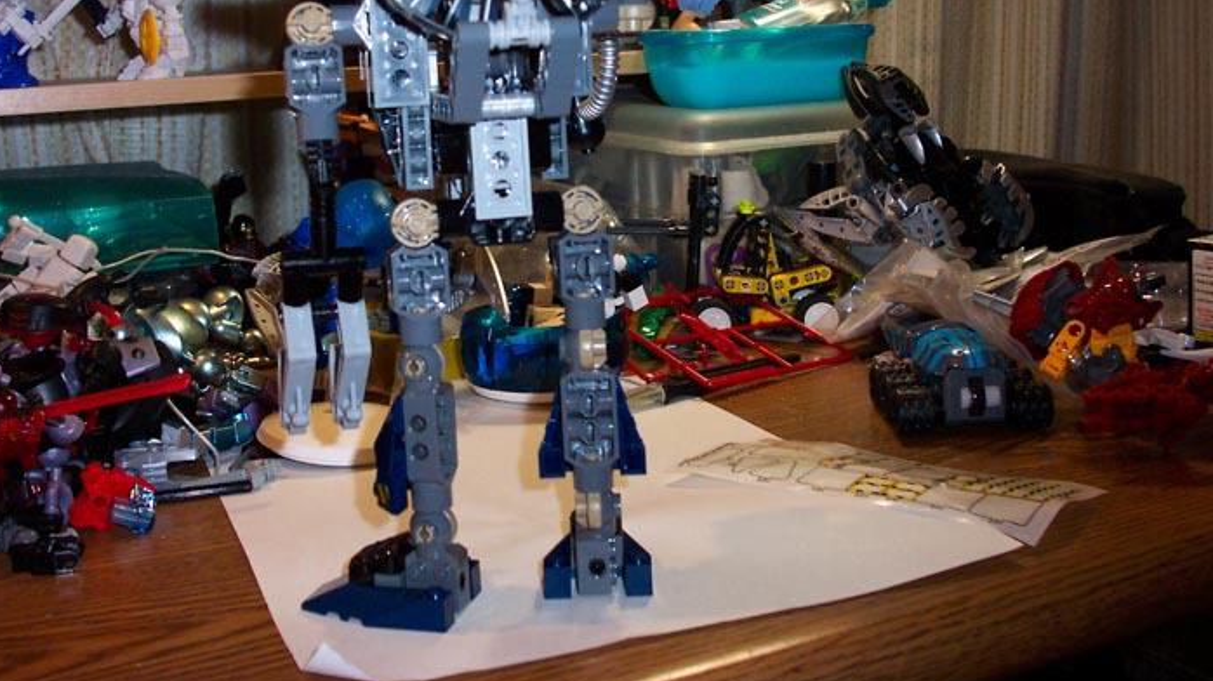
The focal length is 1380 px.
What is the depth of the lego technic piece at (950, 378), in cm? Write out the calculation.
Opposite edges: (870, 396), (1051, 388)
Actual size ≈ 7.6 cm
Apparent size = sqrt((1051 - 870)^2 + (396 - 388)^2) = 181 px
Distance = focal length * actual size / apparent size = 1380 * 7.6 / 181 = 57.9 cm
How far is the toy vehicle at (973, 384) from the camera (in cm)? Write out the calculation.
Opposite edges: (869, 396), (1051, 389)
Actual size ≈ 7.6 cm
Apparent size = sqrt((1051 - 869)^2 + (396 - 389)^2) = 182 px
Distance = focal length * actual size / apparent size = 1380 * 7.6 / 182 = 57.6 cm
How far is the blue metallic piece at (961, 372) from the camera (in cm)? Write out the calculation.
Opposite edges: (869, 395), (1051, 388)
Actual size ≈ 7.6 cm
Apparent size = sqrt((1051 - 869)^2 + (395 - 388)^2) = 182 px
Distance = focal length * actual size / apparent size = 1380 * 7.6 / 182 = 57.6 cm
